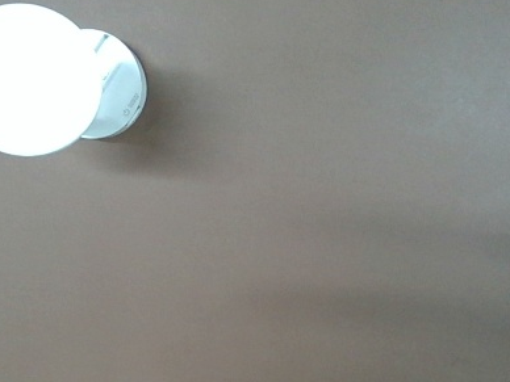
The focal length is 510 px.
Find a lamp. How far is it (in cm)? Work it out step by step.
Location: (38, 84)
Opposite edges: (14, 154), (69, 22)
Size in the image = √((69 − 14)² + (154 − 22)²) = 143 px
Actual size ≈ 11.0 cm
Distance = focal length × actual size / size in the image = 510 × 11.0 / 143 = 39.2 cm
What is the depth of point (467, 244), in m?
0.622
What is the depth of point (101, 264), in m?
0.651
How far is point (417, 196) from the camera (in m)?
0.611
